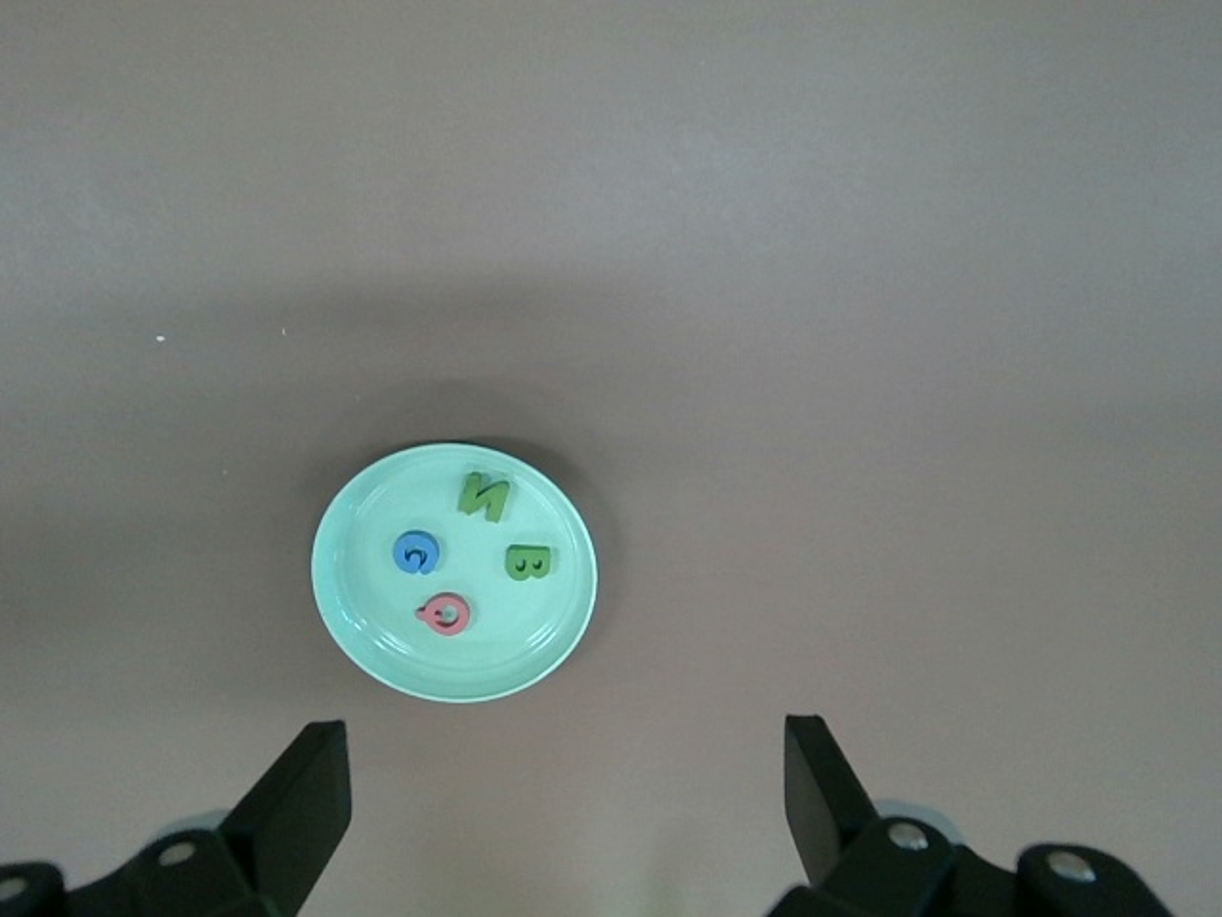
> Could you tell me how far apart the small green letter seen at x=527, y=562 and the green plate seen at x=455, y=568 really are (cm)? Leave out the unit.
5.4
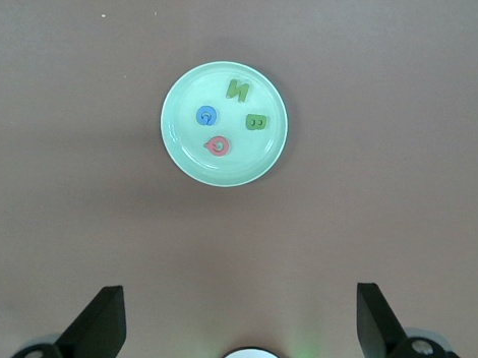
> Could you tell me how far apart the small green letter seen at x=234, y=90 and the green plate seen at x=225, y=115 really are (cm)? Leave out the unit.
4.3
